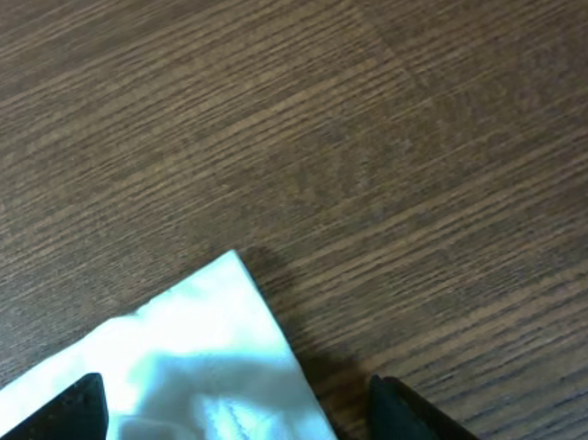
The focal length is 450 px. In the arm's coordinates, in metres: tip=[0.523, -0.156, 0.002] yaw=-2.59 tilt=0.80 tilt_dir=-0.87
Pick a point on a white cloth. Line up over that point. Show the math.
White cloth: at (219, 419)
Where the gripper would land: (253, 397)
Gap right in the image ~ -0.008 m
Gap up in the image ~ -0.004 m
Image right, in the arm's axes = (cos(yaw), sin(yaw)) = (cos(-2.59), sin(-2.59)) = (-0.852, -0.524)
Image up, in the arm's axes = (-sin(yaw), cos(yaw)) = (0.524, -0.852)
Move = gap right * image right + gap up * image up = -0.008 * (-0.852, -0.524) + (-0.004) * (0.524, -0.852) = (0.005, 0.008) m
Goal = tip + move = (0.523, -0.156) + (0.005, 0.008) = (0.528, -0.148) m
Length of the move = sqrt(0.005**2 + 0.008**2) = 0.009 m
Lined up already (within 0.02 m)? 0.009 < 0.02, so yes
